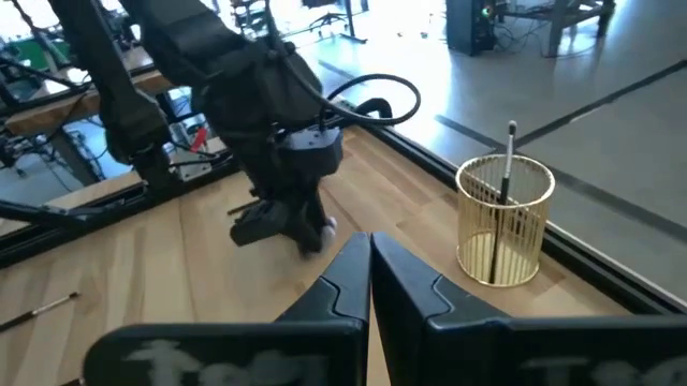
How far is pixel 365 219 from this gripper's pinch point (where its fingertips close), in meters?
0.34

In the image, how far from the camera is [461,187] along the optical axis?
12.41 inches

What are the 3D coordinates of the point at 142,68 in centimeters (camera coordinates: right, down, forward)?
(-81.0, -49.5, 140.9)

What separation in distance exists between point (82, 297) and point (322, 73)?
3417 mm

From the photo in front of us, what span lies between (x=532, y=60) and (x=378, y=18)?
2.29 m

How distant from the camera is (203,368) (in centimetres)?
3.4

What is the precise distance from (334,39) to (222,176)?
4.37 meters

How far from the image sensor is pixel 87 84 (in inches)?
54.49

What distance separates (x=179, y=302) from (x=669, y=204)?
6.122 ft

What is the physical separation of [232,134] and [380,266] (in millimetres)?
285

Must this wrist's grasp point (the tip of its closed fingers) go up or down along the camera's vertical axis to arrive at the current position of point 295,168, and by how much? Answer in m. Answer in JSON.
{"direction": "up", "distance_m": 0.040}

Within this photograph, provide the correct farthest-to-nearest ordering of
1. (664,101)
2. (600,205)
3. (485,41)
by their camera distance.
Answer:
(485,41) → (664,101) → (600,205)

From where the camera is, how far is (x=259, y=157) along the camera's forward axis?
0.35 metres

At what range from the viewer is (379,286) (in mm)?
90

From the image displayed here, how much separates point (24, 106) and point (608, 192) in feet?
8.03

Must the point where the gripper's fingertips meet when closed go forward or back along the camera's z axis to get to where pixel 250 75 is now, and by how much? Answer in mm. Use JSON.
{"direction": "forward", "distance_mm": 189}

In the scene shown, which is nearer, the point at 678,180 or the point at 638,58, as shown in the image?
the point at 678,180

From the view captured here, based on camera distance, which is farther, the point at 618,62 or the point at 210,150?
the point at 618,62

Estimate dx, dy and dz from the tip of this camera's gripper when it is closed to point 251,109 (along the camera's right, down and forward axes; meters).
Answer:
(-0.093, -0.091, 0.209)

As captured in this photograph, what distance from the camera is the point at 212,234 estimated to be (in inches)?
19.31

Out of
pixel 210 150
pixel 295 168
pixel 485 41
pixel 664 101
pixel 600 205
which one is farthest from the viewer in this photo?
pixel 485 41

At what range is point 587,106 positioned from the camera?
2.15 m

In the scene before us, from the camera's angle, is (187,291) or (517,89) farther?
(517,89)

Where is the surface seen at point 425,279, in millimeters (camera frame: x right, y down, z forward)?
(18, 19, 74)

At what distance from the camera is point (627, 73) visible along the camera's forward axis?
2379mm

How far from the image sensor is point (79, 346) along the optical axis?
37.6 cm

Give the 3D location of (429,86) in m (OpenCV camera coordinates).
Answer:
(0.715, -0.842, 2.838)
